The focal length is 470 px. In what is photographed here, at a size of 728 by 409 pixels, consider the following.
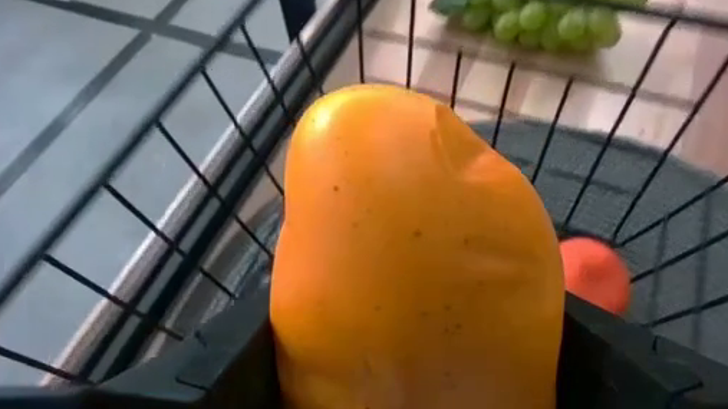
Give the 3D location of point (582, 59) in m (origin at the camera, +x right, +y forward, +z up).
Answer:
(0.155, 0.328, 0.103)

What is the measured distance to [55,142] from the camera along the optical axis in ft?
5.069

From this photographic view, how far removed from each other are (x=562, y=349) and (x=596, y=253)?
0.140 metres

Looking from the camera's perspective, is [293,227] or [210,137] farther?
[210,137]

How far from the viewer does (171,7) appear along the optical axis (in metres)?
1.885

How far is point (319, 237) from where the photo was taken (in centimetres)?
7.4

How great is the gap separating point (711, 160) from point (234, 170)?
11.56 inches

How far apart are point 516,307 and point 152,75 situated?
1.843m

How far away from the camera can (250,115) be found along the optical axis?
0.317m

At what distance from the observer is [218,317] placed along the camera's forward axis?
0.080 meters

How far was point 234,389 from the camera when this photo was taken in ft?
0.221

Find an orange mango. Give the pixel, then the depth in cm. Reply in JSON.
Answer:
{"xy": [414, 271], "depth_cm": 7.1}

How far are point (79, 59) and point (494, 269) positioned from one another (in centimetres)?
208.6

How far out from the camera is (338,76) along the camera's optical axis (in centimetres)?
34.6

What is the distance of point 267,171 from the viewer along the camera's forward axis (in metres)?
0.290

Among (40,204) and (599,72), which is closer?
(599,72)

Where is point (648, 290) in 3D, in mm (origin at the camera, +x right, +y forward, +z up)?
(148, 236, -45)

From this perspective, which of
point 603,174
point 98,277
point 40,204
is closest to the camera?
point 603,174
